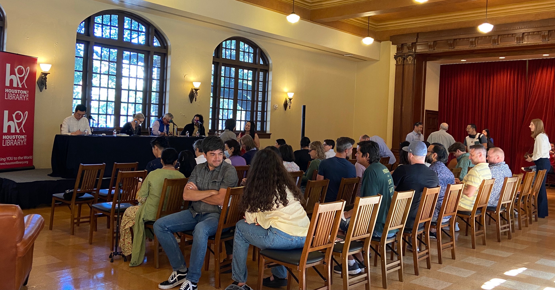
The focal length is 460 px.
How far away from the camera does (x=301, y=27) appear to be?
425 inches

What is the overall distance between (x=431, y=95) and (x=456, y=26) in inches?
99.7

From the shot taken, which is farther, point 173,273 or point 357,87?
point 357,87

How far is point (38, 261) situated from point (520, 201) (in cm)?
605

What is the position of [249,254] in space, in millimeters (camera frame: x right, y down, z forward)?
(-284, 1119, 4703)

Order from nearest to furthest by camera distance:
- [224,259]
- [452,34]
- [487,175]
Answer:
1. [224,259]
2. [487,175]
3. [452,34]

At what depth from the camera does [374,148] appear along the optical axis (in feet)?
14.1

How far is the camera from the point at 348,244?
11.2ft

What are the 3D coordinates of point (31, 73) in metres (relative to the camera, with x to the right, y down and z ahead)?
(-3.96, -1.16, 7.40)

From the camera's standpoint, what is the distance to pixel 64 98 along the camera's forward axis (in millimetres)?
8047

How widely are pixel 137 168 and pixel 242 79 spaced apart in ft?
16.7

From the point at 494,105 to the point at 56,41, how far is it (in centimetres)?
1125

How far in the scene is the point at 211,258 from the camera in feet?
14.7

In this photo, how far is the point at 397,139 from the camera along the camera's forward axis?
40.8ft

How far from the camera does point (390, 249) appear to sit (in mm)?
4473

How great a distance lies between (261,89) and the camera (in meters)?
11.5

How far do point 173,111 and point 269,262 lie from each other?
6.40m

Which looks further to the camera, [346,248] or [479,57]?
[479,57]

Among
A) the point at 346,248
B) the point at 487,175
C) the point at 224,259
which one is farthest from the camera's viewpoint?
the point at 487,175

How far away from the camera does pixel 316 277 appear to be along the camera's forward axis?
398cm

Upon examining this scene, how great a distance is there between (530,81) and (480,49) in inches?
86.8

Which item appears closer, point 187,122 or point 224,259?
point 224,259

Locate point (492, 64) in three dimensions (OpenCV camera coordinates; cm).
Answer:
(606, -228, 1295)
